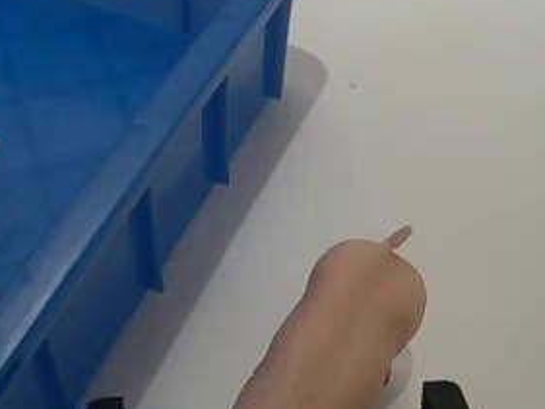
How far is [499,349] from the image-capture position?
0.231 meters

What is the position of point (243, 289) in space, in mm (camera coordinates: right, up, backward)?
(-9, -26, -235)

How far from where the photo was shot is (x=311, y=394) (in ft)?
0.550

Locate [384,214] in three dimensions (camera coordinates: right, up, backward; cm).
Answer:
(3.8, -0.3, -25.9)

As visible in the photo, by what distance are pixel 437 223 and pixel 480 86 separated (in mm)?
75

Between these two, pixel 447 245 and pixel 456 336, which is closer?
pixel 456 336

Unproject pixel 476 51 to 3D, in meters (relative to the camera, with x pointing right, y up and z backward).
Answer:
(0.084, 0.063, -0.318)

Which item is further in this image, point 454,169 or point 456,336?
point 454,169

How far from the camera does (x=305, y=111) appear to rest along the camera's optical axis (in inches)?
11.27

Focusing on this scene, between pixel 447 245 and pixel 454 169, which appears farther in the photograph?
pixel 454 169

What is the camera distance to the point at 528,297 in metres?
0.243

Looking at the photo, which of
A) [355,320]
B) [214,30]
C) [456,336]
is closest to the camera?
[355,320]

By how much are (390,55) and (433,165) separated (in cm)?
6.0

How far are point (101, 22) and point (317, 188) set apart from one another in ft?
0.373

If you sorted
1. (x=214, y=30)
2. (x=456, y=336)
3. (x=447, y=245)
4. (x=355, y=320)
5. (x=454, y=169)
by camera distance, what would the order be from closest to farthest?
(x=355, y=320) < (x=214, y=30) < (x=456, y=336) < (x=447, y=245) < (x=454, y=169)

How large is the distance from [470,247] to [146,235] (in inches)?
4.39

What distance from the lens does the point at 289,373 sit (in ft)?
0.559

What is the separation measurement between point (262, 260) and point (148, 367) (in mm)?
51

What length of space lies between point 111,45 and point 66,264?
15.9 centimetres

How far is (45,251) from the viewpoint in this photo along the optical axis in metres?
0.157

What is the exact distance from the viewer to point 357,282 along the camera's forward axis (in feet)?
0.607

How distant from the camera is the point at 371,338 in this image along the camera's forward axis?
180 millimetres

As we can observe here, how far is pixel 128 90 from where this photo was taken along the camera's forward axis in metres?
0.281
